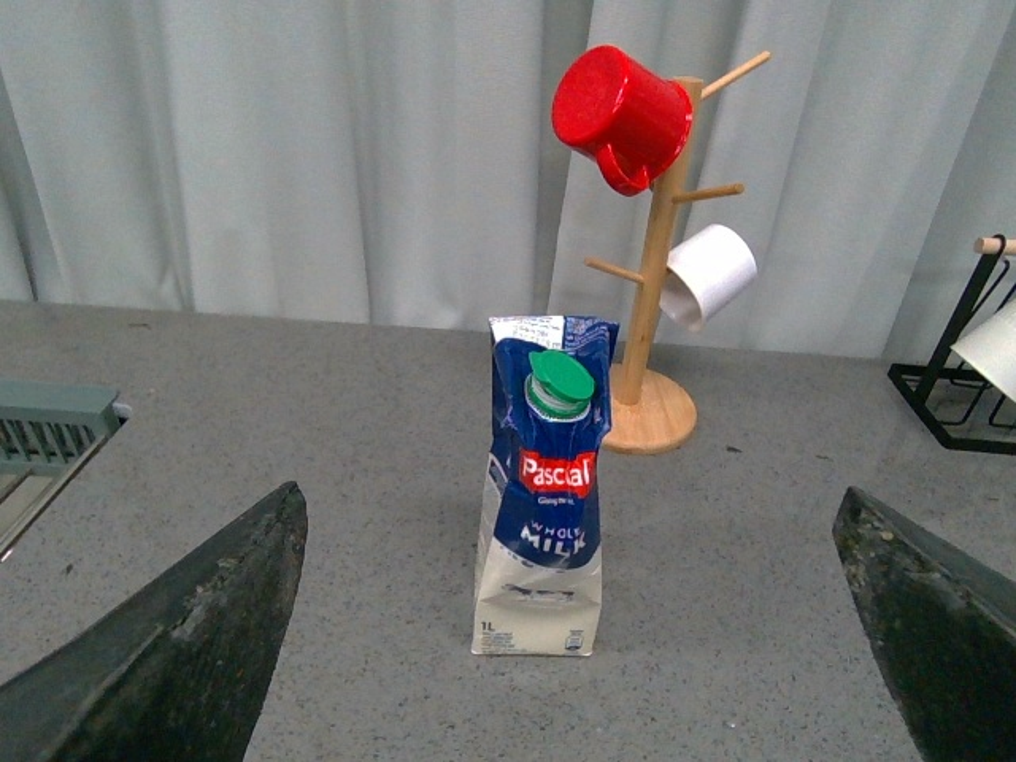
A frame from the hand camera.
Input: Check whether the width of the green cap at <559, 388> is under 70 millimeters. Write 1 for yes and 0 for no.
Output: 1
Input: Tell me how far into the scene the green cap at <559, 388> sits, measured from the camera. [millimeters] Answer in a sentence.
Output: The green cap at <559, 388> is at a depth of 287 millimeters.
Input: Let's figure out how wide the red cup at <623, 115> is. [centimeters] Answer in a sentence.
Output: The breadth of the red cup at <623, 115> is about 9.4 centimeters.
